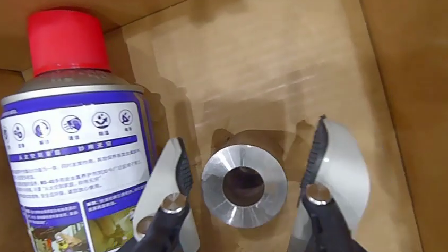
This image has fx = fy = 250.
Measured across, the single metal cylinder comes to 4 centimetres.
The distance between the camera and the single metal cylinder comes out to 11 centimetres.
